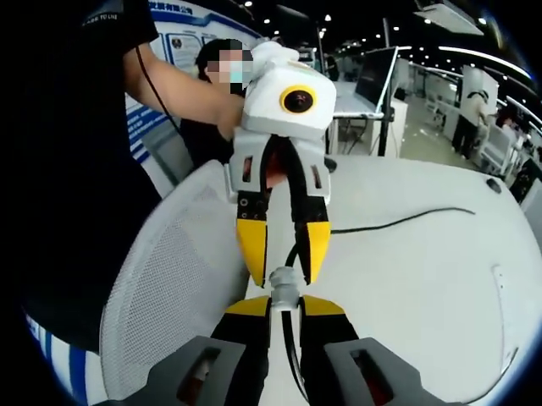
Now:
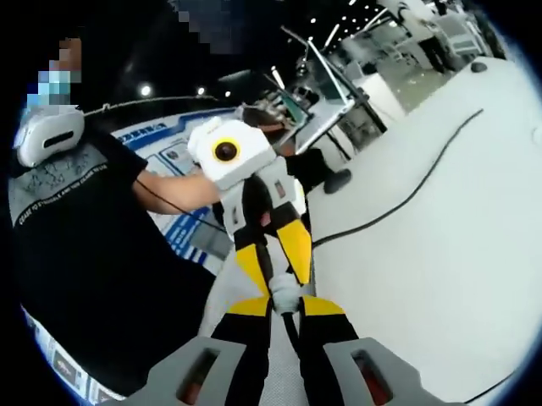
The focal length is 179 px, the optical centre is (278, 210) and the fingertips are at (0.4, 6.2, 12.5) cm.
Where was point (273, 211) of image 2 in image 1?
[304, 196]
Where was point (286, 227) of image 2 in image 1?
[316, 224]
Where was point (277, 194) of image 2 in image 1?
[313, 180]
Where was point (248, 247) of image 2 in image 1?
[257, 222]
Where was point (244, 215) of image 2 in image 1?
[260, 177]
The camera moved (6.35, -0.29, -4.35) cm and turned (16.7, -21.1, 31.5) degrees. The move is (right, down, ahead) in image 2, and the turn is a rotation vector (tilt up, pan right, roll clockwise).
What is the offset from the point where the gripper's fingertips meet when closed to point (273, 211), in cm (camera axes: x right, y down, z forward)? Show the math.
Same point in image 1: (304, 196)
Lens distortion: small
With the camera's turn undone = (304, 196) rotated by (-16.7, 21.1, -31.5) degrees = (378, 215)
Parallax in x = 378 - 273 = 105 px
Pixels from centre = 378 - 278 = 100 px
Depth = (focal length · move right - pixels from centre · move ahead) / parallax = (179 · 6.35 - 100 · (-4.35)) / 105 = (1136.65 - (-435)) / 105 = 1571.65 / 105 = 15.0 cm
Right of the camera = (x - centre x) · depth / focal length = (273 - 278) · 15.0 / 179 = -0.4 cm
Down from the camera = (y - centre y) · depth / focal length = (211 - 210) · 15.0 / 179 = 0.1 cm
From the fingertips = (right, down, depth) - fingertips = (-0.4, 0.1, 15.0) - (0.4, 6.2, 12.5) = (-0.8, -6.1, 2.5) cm
Is that point where the fingertips would close? no
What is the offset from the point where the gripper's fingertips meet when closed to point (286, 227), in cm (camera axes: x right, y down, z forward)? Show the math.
Same point in image 1: (316, 224)
Lens distortion: small
With the camera's turn undone = (316, 224) rotated by (-16.7, 21.1, -31.5) degrees = (414, 236)
Parallax in x = 414 - 286 = 128 px
Pixels from centre = 414 - 278 = 136 px
Depth = (focal length · move right - pixels from centre · move ahead) / parallax = (179 · 6.35 - 136 · (-4.35)) / 128 = (1136.65 - (-591.6)) / 128 = 1728.25 / 128 = 13.5 cm
Right of the camera = (x - centre x) · depth / focal length = (286 - 278) · 13.5 / 179 = 0.6 cm
Down from the camera = (y - centre y) · depth / focal length = (227 - 210) · 13.5 / 179 = 1.3 cm
From the fingertips = (right, down, depth) - fingertips = (0.6, 1.3, 13.5) - (0.4, 6.2, 12.5) = (0.2, -4.9, 1.0) cm
Is that point where the fingertips would close? no
